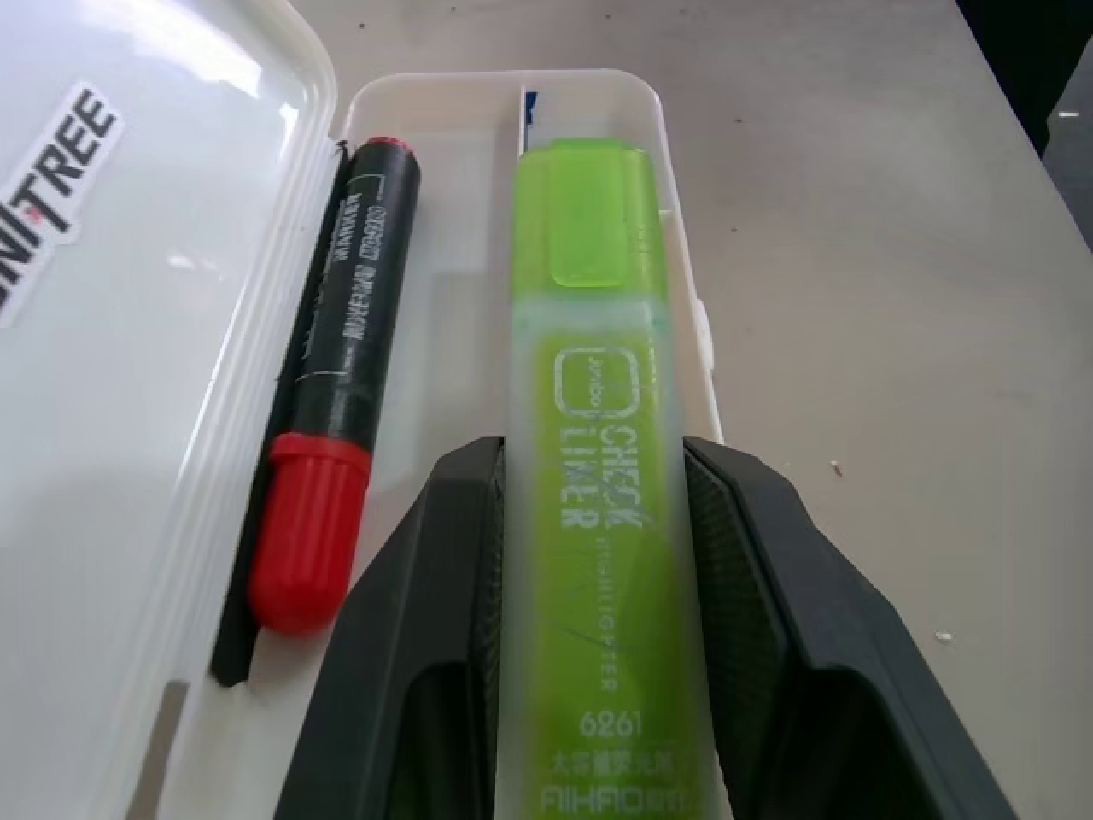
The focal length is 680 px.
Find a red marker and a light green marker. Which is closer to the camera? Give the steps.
Red marker: pixel (344, 462), depth ~ 12.4 cm
Light green marker: pixel (588, 445), depth ~ 8.8 cm
Comparison: 8.8 < 12.4
Closer: light green marker
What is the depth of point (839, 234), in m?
0.18
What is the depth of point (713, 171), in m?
0.20
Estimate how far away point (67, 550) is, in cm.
10.0
